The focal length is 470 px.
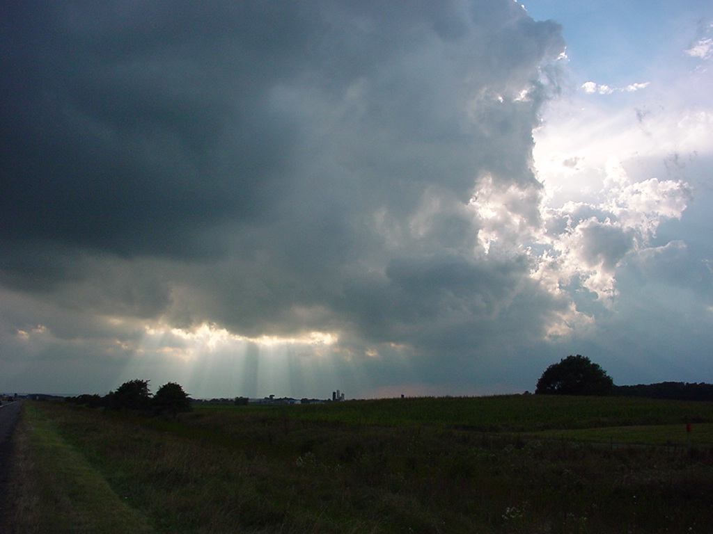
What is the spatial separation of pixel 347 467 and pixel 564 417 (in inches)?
1159

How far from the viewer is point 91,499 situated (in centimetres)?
995

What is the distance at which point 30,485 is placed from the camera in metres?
11.0

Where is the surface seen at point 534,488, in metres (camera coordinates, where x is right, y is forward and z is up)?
(6.03, 15.95, -7.52)

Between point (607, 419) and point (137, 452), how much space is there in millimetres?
38391

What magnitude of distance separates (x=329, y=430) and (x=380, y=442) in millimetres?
9995

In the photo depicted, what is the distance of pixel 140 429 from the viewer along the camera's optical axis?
35.2 meters

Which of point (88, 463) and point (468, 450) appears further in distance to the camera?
point (468, 450)

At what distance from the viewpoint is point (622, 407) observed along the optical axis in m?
46.3

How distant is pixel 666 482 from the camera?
14.8m

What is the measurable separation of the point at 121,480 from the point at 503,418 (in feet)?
121

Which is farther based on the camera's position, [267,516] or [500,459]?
[500,459]

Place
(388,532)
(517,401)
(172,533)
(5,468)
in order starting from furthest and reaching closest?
1. (517,401)
2. (5,468)
3. (388,532)
4. (172,533)

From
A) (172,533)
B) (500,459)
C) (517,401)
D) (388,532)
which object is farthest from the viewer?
(517,401)

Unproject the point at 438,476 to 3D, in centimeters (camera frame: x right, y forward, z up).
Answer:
(308, 1772, -791)

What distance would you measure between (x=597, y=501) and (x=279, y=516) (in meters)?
10.1

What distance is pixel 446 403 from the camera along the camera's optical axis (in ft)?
196

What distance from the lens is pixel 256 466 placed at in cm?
1645

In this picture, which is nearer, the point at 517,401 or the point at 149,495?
the point at 149,495

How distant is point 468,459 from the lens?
68.0 feet

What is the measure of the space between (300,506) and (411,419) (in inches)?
1465

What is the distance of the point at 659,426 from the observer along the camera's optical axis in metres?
33.2

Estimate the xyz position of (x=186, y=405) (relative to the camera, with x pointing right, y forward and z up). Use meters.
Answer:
(-23.32, 64.69, -19.01)
